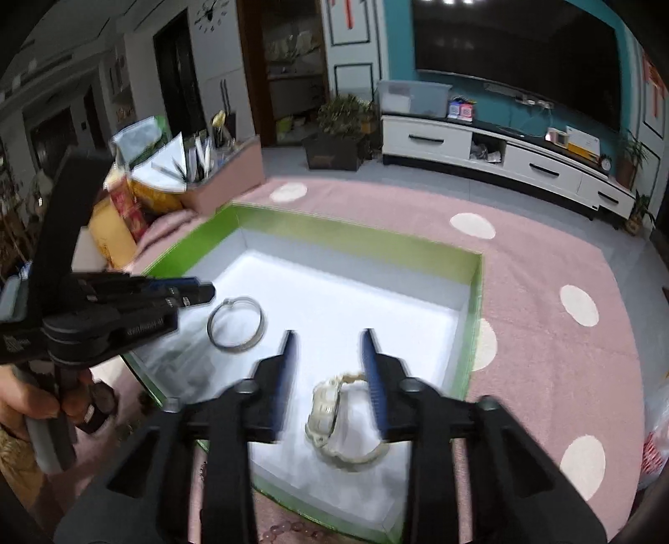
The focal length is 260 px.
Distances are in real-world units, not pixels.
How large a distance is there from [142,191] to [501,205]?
5.368 ft

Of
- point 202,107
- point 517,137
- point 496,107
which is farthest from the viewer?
point 202,107

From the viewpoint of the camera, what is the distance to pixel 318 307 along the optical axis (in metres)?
0.253

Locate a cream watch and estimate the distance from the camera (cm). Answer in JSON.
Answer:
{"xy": [334, 414], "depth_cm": 13.7}

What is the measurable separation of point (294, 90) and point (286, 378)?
12.002 feet

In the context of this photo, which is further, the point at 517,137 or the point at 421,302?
the point at 517,137

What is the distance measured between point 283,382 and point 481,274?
0.500ft

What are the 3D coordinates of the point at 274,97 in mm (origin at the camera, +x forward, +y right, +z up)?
(2519, -676, 2086)

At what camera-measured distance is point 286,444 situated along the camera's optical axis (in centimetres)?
15.6

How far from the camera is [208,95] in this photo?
2220 mm

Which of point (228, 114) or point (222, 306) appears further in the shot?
point (228, 114)

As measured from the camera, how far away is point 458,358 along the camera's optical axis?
151mm

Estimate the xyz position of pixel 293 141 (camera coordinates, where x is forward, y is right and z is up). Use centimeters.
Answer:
(254.3, -40.7, 141.9)

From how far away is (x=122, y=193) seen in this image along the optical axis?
0.356 metres

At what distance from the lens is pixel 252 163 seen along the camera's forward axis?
472 millimetres

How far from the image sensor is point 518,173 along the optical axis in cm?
125.2

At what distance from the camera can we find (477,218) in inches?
13.85

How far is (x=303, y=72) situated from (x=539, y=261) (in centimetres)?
395.6
